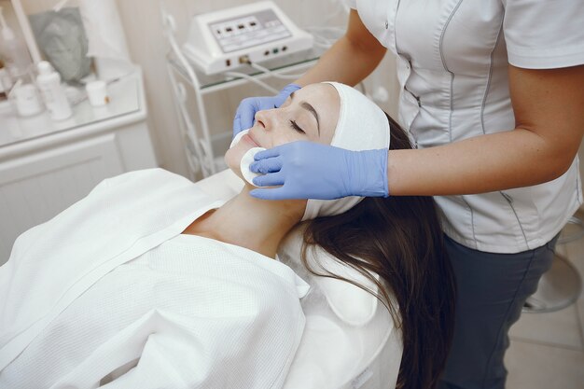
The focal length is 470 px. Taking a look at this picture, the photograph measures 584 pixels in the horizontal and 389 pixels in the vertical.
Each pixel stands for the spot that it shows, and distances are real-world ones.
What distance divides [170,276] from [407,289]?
50 cm

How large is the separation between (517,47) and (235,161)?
22.3 inches

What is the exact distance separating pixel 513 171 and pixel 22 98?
1496 mm

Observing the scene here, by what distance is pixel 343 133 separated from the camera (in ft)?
3.32

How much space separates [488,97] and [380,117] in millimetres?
237

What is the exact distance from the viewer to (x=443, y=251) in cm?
111

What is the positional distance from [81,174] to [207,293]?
0.92 m

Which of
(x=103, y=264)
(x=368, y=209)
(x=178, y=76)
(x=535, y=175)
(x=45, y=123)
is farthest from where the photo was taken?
(x=178, y=76)

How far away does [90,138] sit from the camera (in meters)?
1.53

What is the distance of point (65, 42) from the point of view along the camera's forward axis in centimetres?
168

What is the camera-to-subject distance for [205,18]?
68.0 inches

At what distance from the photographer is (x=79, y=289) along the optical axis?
0.91 meters

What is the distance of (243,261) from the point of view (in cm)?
94

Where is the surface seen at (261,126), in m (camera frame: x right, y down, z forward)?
(-0.07, -0.15, 1.04)

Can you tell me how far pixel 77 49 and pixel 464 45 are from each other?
1397 mm

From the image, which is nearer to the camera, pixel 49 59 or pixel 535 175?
pixel 535 175

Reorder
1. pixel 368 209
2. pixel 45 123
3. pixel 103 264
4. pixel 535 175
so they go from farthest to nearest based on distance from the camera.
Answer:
1. pixel 45 123
2. pixel 368 209
3. pixel 103 264
4. pixel 535 175

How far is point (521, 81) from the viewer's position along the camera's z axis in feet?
2.44

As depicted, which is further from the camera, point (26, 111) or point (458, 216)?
point (26, 111)

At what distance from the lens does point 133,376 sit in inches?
30.4

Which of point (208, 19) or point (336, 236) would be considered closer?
point (336, 236)

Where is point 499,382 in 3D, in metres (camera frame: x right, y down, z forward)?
(0.56, 0.51, 1.27)

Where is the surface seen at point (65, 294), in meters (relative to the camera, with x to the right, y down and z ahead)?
(-0.44, 0.19, 0.91)
